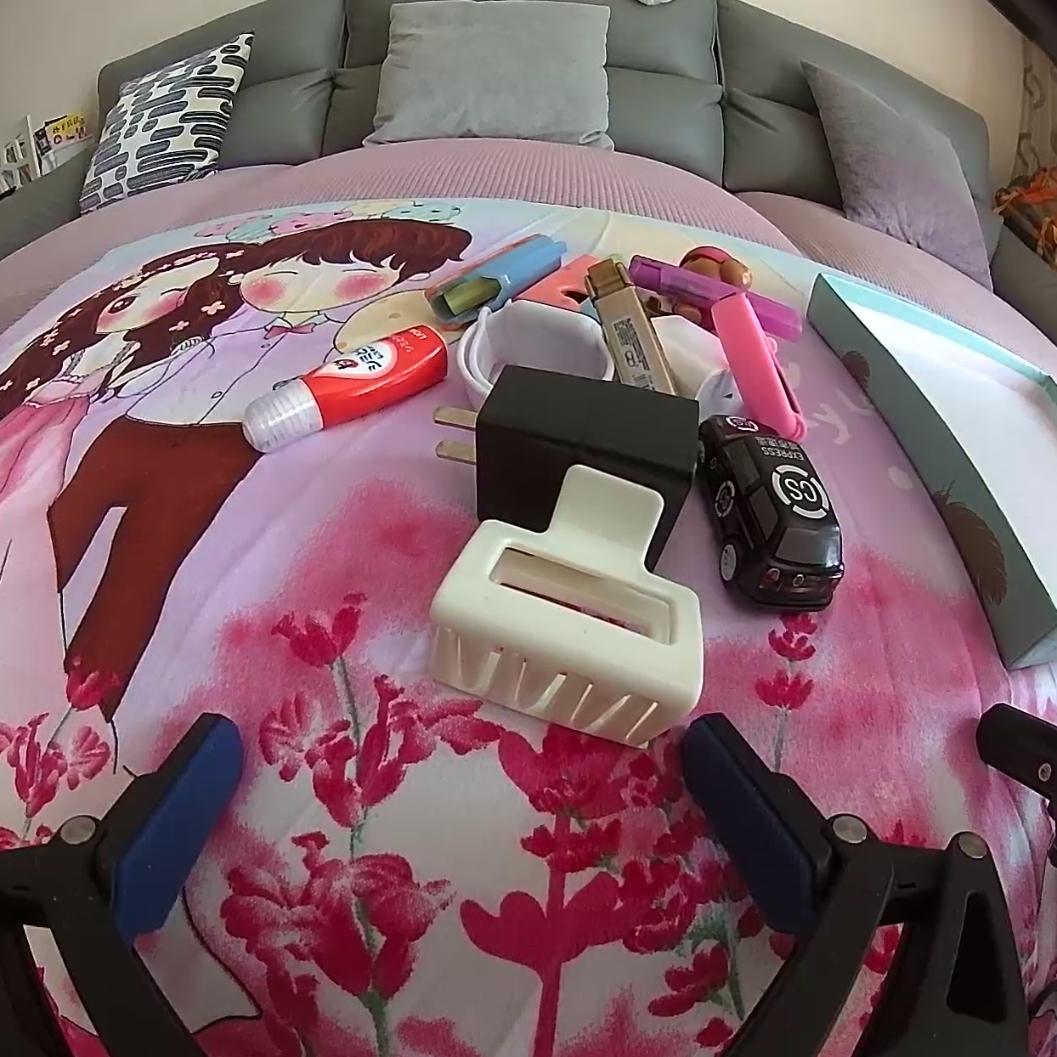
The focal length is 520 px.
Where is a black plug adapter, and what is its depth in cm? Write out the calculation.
Pixel: (590, 445)
Opposite edges: (474, 437), (690, 488)
Apparent size = √((690 − 474)² + (488 − 437)²) = 222 px
Actual size ≈ 5.0 cm
Distance from the camera = focal length × actual size ÷ apparent size = 520 × 5.0 ÷ 222 = 11.7 cm
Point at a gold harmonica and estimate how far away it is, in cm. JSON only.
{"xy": [636, 339], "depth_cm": 14.7}
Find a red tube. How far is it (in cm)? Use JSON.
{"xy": [352, 381], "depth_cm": 16.1}
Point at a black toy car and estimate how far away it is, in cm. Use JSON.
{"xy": [772, 509], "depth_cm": 11.2}
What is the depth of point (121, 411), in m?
0.182
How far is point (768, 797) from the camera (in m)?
0.071
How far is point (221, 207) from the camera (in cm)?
48.0
